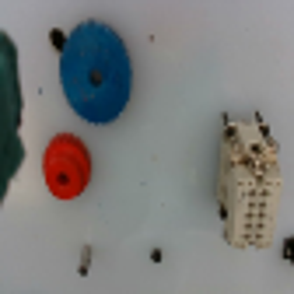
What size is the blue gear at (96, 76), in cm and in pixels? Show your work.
Real size: about 12.2 cm
Opposite edges: (96, 22), (96, 120)
Apparent size = 120 - 22 = 98 px
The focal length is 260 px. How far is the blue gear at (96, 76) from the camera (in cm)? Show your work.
Distance = focal length * real size / apparent size = 260 * 12.2 / 98 = 32.4 cm
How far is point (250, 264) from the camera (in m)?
0.381
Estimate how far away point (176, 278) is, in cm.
40.0
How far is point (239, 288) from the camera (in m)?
0.399
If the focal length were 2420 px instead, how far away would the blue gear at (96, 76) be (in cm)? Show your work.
Distance = focal length * real size / apparent size = 2420 * 12.2 / 98 = 301.3 cm
